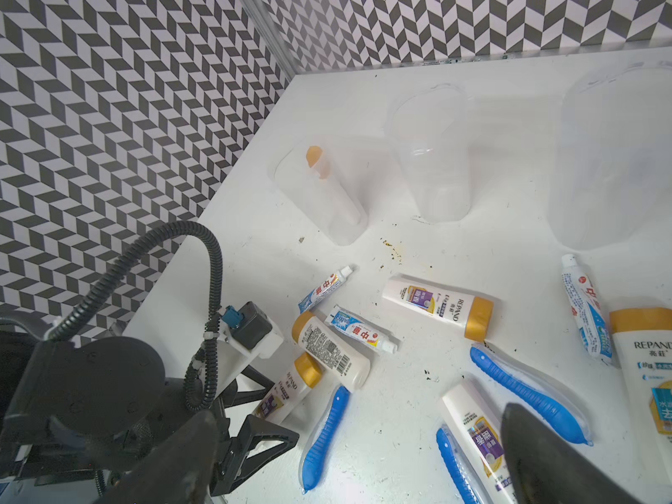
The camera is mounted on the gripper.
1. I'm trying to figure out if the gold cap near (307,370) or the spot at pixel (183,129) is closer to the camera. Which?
The gold cap near (307,370)
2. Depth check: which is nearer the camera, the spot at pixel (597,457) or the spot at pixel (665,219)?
The spot at pixel (597,457)
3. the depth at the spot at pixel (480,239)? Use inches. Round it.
Approximately 13 in
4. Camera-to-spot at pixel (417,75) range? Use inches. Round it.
Approximately 21 in
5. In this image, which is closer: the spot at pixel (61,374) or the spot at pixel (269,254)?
The spot at pixel (61,374)
